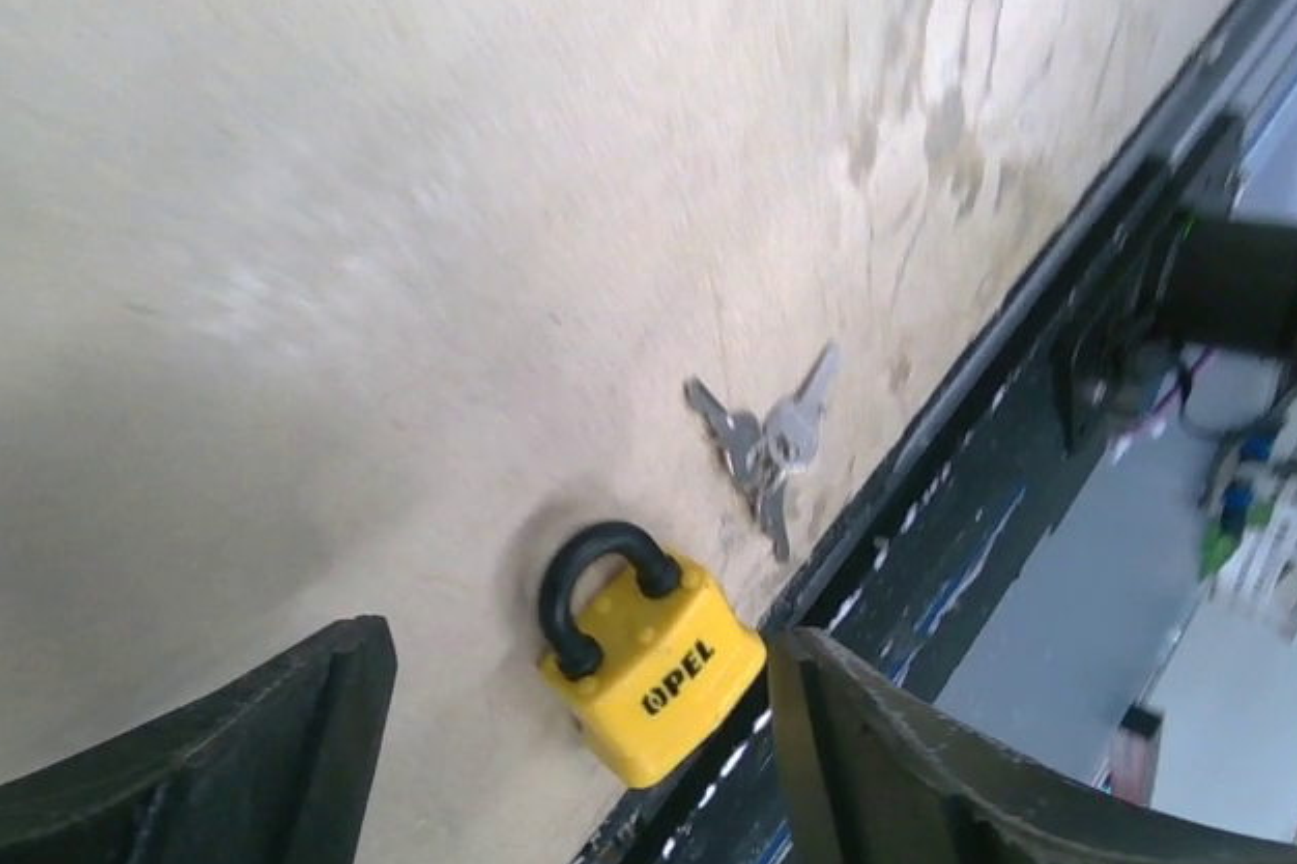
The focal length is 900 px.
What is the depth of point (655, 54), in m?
0.180
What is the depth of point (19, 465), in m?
0.122
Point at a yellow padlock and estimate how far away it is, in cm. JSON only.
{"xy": [651, 664], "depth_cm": 20.1}
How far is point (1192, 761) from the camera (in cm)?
229.9
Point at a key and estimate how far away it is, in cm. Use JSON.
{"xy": [790, 425], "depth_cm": 25.4}
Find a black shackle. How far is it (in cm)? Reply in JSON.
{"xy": [620, 539], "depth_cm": 19.9}
